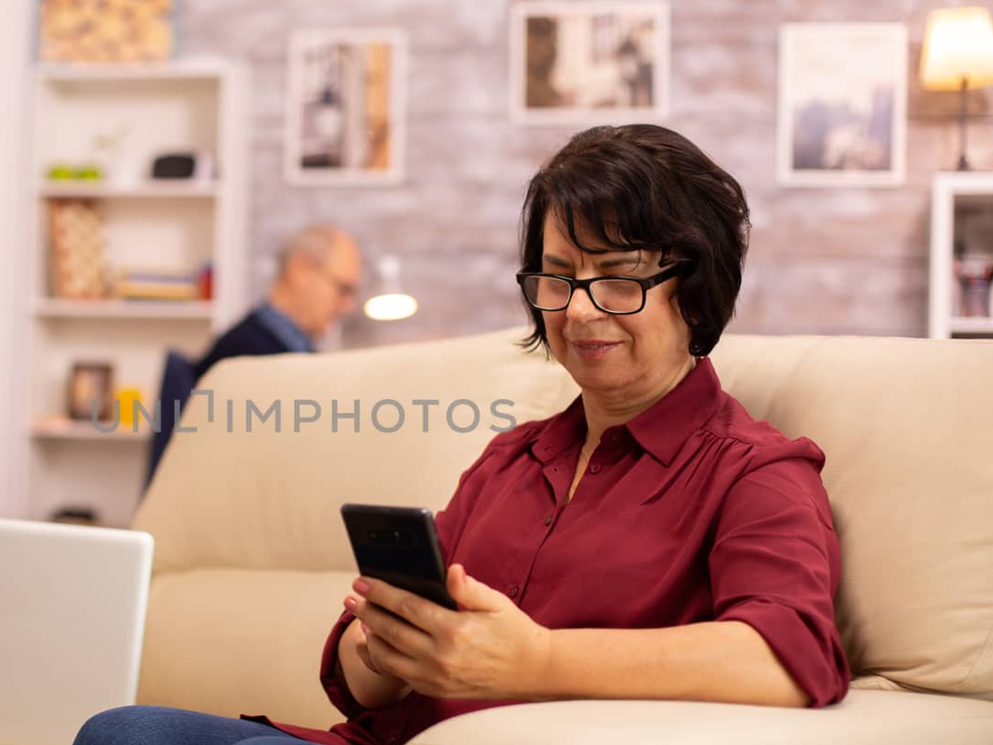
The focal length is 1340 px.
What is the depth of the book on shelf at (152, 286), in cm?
438.3
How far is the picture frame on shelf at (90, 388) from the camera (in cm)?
451.6
